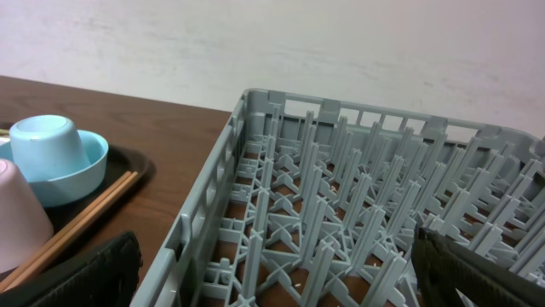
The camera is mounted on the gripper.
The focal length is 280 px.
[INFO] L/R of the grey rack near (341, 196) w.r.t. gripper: Right
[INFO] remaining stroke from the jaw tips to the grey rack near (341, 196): 24.5cm
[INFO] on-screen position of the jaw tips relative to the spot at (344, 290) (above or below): Above
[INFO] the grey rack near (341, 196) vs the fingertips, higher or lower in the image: Higher
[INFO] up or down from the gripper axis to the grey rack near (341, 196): Down
